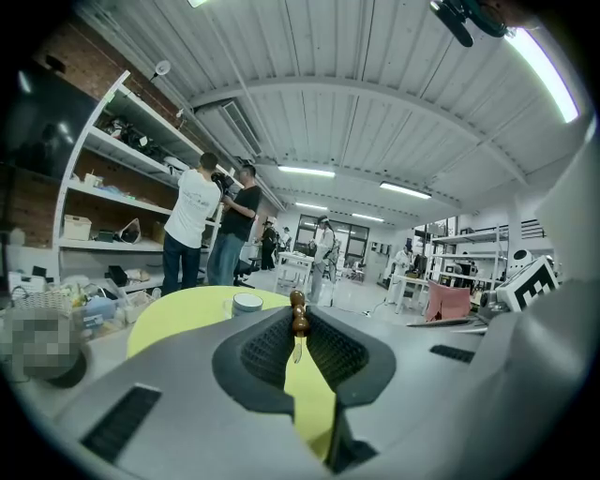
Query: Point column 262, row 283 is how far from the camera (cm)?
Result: 381.4cm
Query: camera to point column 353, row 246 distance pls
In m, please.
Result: 6.539m
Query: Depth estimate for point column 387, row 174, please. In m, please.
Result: 3.685m
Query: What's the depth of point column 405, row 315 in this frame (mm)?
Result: 3047mm
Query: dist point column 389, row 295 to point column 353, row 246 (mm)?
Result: 2977mm
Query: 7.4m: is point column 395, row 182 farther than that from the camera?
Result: nope
